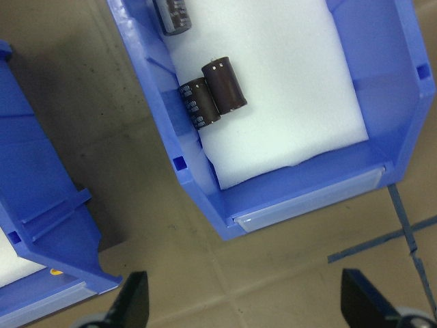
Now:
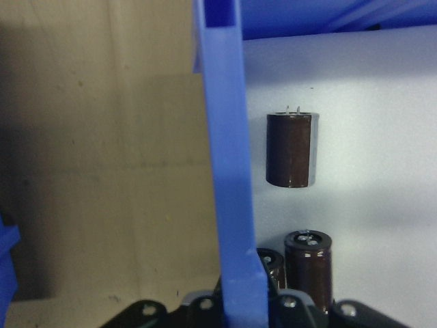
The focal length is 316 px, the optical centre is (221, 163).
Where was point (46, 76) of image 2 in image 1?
[69, 74]
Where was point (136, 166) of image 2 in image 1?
[150, 116]
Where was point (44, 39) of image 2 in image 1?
[60, 49]
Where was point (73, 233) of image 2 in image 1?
[125, 182]
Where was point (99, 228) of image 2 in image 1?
[141, 173]
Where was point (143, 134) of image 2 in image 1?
hidden
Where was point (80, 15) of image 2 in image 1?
[76, 23]
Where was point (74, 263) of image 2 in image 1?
[134, 206]
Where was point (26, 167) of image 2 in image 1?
[79, 144]
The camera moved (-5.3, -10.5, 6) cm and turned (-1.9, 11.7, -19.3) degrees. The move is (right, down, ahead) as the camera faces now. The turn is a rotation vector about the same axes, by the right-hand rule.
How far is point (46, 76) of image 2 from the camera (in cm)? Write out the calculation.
In image 1: (69, 74)
Lens distortion: small
Corrected for the turn = (69, 74) rotated by (1.9, -11.7, 19.3) degrees = (26, -12)
Disparity in y = -12 − 76 = -88 px
Pixels from centre = -12 − 163 = -175 px
Depth = (focal length × move down − pixels from centre × move ahead) ÷ disparity = (316 × (-10.5) − (-175) × 6) ÷ (-88) = (-3318 − (-1050)) ÷ (-88) = -2268 ÷ (-88) = 25.8 cm
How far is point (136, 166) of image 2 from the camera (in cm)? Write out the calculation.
In image 1: (150, 116)
Lens distortion: small
Corrected for the turn = (150, 116) rotated by (1.9, -11.7, 19.3) degrees = (102, 68)
Disparity in y = 68 − 166 = -98 px
Pixels from centre = 68 − 163 = -95 px
Depth = (focal length × move down − pixels from centre × move ahead) ÷ disparity = (316 × (-10.5) − (-95) × 6) ÷ (-98) = (-3318 − (-570)) ÷ (-98) = -2748 ÷ (-98) = 28.0 cm
